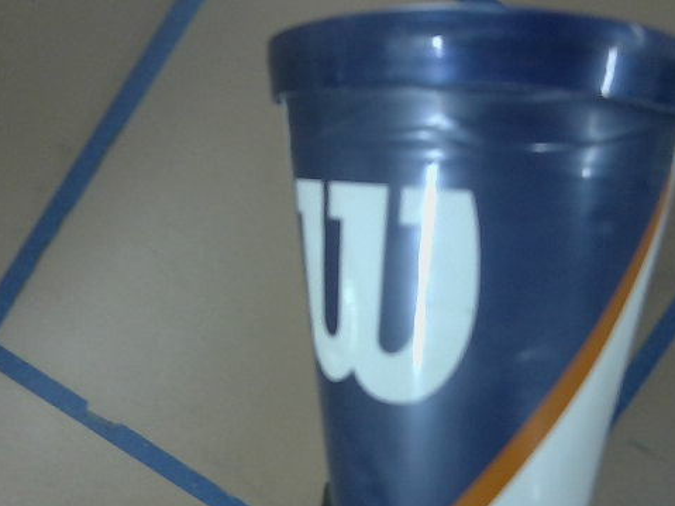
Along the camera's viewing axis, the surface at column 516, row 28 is 8.7 centimetres out.
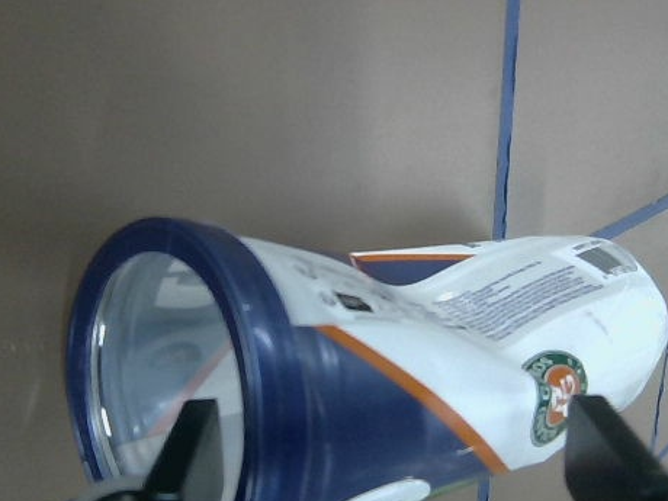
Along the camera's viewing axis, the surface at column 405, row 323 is 15.1 centimetres out.
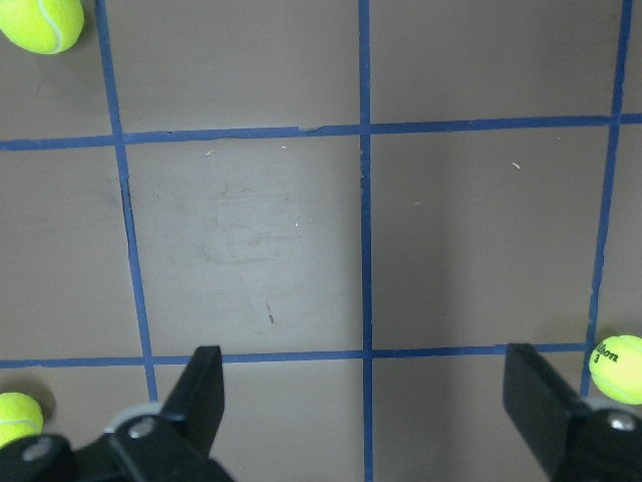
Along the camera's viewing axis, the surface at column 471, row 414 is 52.7 centimetres out.
